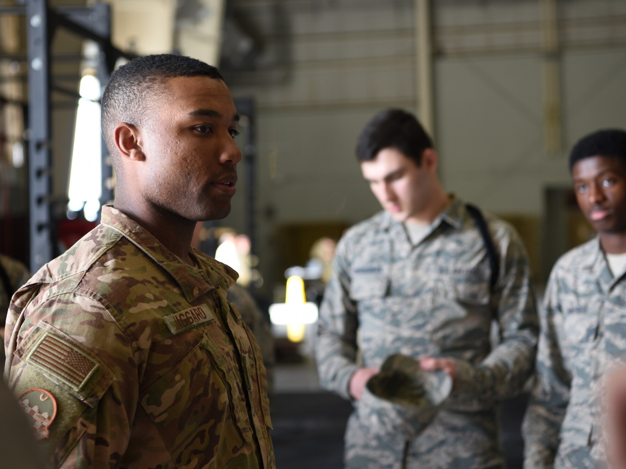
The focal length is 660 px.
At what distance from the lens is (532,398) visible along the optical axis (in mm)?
1916

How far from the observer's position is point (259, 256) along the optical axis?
12.1m

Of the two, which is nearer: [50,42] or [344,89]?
[50,42]

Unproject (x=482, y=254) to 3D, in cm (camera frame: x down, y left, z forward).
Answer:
(6, -52, 202)

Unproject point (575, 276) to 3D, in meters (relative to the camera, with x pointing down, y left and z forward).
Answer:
(0.12, -0.73, 1.85)

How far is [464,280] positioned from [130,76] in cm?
126

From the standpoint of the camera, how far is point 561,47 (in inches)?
433

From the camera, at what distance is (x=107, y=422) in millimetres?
822

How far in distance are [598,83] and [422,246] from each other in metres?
10.0

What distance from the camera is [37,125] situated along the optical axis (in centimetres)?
263

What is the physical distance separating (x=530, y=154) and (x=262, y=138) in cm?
477

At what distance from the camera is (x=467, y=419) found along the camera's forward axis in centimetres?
195

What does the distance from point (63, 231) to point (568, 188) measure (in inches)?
359

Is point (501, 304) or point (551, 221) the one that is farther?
point (551, 221)

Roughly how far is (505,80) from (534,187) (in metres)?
1.87

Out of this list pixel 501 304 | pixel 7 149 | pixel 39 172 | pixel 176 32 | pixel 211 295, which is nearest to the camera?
pixel 211 295

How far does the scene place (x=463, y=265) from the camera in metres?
2.01

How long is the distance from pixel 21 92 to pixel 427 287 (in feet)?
18.4

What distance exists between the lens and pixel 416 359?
1897 mm

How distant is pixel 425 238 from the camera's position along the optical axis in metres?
2.10

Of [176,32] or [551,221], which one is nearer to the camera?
[176,32]

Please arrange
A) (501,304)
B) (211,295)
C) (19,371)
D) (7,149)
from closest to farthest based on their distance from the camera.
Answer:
(19,371), (211,295), (501,304), (7,149)

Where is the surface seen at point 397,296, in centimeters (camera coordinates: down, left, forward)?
(19, -26, 206)
